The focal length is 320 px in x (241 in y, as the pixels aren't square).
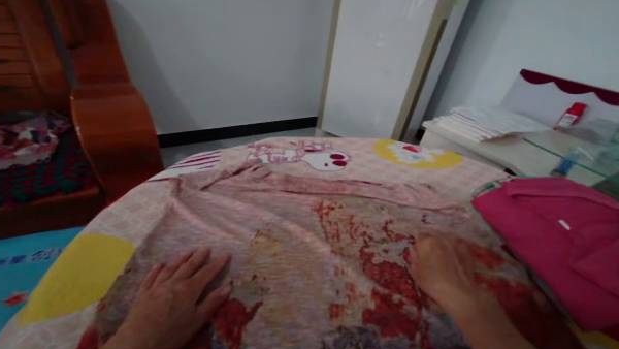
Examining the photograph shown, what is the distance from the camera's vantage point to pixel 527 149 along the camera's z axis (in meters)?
1.031

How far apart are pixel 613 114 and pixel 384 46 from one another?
113.1 centimetres

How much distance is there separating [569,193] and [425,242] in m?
0.276

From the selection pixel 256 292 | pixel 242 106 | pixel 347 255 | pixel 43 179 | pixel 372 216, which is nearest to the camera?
pixel 256 292

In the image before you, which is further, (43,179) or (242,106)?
(242,106)

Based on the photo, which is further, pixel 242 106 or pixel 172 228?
pixel 242 106

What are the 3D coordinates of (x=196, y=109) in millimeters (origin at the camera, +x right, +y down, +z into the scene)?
(-621, -481, 1826)

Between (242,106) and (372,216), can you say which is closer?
(372,216)

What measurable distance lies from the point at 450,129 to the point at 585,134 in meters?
0.540

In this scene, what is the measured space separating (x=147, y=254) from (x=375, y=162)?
0.491 meters

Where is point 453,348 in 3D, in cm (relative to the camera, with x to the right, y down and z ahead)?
(15.9, 25.0, 36.9)

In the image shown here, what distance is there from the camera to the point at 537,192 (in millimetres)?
500

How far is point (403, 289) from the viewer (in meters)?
0.439

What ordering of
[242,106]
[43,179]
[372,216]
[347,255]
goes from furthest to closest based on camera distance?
[242,106] → [43,179] → [372,216] → [347,255]

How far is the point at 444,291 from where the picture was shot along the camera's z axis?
0.367 metres

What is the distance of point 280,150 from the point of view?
0.758 m

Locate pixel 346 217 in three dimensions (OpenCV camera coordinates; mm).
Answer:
(65, 94, 557)

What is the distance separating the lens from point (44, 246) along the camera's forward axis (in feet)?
1.978

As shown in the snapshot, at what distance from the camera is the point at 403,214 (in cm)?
57.0

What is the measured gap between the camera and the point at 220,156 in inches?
28.12

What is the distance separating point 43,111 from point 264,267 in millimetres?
1153

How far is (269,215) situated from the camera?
54.7cm

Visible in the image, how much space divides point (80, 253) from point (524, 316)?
58.3 centimetres
